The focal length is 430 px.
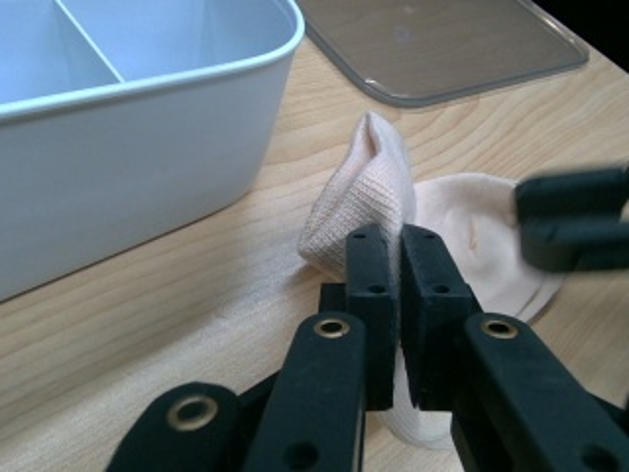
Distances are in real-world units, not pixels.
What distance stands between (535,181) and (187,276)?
0.137m

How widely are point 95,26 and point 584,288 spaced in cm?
26.0

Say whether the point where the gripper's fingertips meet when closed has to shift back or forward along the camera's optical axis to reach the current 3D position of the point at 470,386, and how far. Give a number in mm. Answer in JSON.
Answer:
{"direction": "back", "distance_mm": 42}

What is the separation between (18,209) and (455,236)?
166 millimetres

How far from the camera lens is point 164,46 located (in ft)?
0.631

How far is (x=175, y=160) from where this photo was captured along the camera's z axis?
0.459 feet

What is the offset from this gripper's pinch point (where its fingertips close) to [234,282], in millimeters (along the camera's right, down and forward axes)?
(-50, 11, 60)

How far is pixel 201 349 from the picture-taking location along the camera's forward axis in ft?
0.503

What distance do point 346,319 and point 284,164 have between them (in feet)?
0.505

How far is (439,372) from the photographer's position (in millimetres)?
78

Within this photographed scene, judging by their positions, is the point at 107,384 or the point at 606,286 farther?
the point at 606,286

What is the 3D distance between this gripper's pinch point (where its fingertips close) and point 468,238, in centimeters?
10.4

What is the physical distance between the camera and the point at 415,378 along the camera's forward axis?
0.080 meters

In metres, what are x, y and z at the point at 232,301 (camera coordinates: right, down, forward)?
(-0.031, 0.025, 0.167)

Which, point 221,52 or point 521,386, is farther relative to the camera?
point 221,52

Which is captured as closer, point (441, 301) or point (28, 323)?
point (441, 301)

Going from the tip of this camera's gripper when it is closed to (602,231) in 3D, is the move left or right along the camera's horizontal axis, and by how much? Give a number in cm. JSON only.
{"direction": "right", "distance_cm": 7.6}

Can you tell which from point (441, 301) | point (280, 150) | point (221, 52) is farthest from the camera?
point (280, 150)

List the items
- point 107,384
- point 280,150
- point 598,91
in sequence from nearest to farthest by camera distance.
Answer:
1. point 107,384
2. point 280,150
3. point 598,91

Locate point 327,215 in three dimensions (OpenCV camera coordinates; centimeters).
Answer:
(0.4, -0.6, 13.3)

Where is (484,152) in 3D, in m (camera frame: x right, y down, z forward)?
(0.111, -0.054, 0.270)

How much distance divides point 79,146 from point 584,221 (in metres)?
0.155

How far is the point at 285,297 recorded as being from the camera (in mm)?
174

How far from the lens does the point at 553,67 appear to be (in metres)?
0.374

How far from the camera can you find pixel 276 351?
15.9cm

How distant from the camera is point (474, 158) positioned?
0.263 metres

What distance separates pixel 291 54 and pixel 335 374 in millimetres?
112
